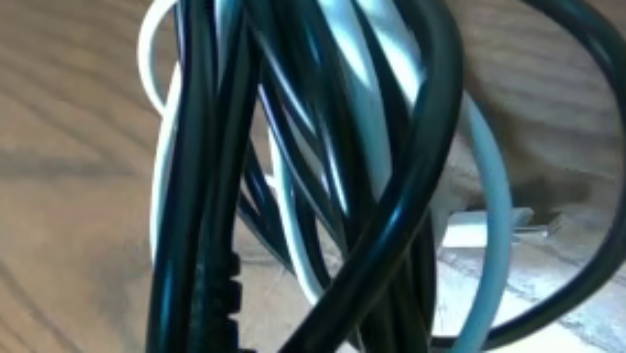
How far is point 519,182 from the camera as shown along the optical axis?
15.6 centimetres

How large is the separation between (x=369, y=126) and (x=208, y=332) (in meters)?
0.035

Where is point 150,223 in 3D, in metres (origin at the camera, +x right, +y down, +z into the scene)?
(-0.050, 0.015, 0.217)

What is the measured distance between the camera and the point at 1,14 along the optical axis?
250 mm

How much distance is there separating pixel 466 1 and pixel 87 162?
13.2cm

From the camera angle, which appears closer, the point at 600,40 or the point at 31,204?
the point at 600,40

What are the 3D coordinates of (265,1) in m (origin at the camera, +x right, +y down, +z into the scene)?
(-0.006, -0.022, 0.091)

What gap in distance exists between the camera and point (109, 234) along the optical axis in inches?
8.94

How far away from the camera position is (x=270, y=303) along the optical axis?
0.634 feet

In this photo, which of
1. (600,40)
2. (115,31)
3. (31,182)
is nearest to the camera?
(600,40)

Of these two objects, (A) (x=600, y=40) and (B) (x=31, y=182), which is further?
(B) (x=31, y=182)

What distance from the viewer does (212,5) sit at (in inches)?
3.60

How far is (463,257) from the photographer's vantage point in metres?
0.163

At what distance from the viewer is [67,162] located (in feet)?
0.775

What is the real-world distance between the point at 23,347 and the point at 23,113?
0.091 m

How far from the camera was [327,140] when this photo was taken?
0.317 ft

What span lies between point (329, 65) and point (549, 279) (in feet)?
0.269

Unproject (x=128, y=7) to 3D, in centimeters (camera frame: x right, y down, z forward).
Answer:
(-5.6, -5.1, 21.3)

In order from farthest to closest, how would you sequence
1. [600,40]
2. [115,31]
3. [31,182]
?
[31,182] > [115,31] > [600,40]

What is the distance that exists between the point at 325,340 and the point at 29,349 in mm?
211

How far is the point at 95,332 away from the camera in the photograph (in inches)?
9.26

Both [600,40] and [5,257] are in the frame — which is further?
[5,257]
